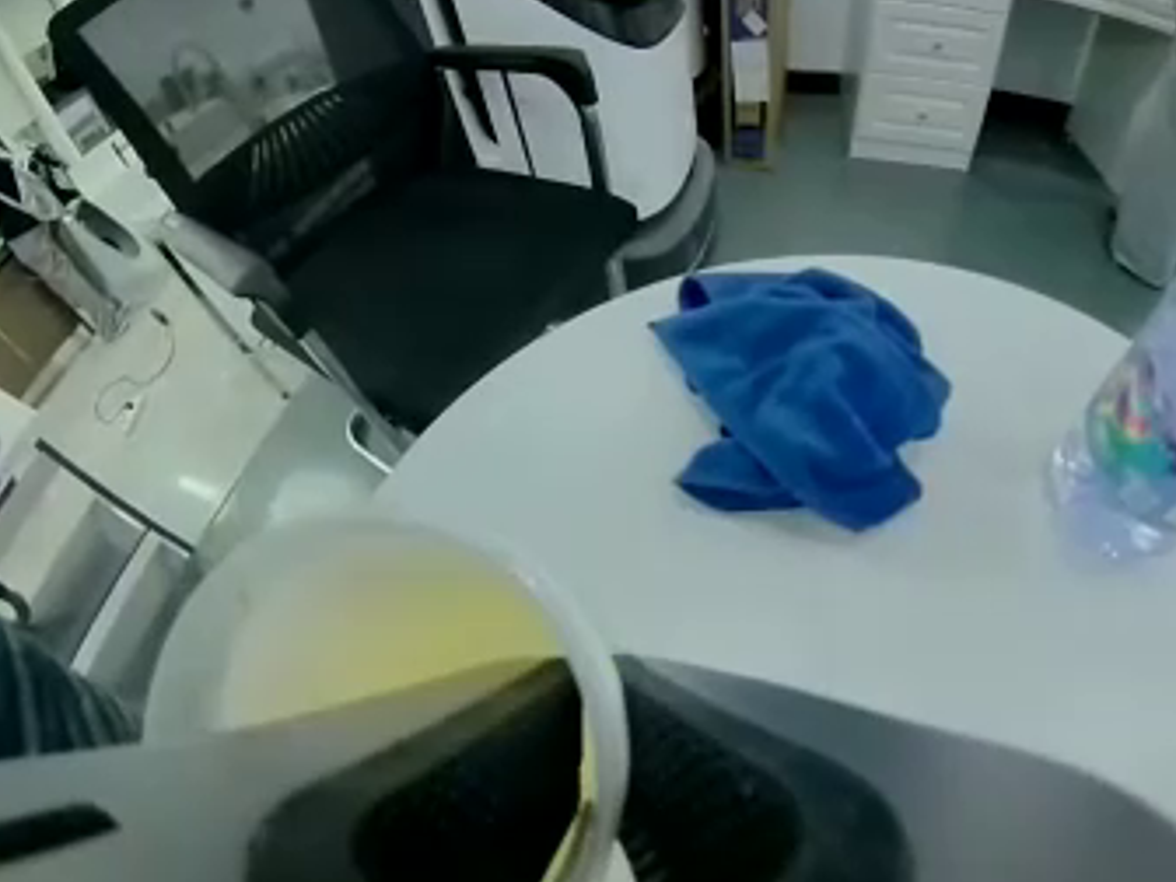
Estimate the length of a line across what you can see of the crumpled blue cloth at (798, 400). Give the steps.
Actual size ≈ 10.5 cm
Opposite edges: (698, 400), (946, 400)
Size in pixels = 946 - 698 = 248 px
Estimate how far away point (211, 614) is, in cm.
12.1
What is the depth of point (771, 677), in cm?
16.9
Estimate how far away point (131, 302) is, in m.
2.293
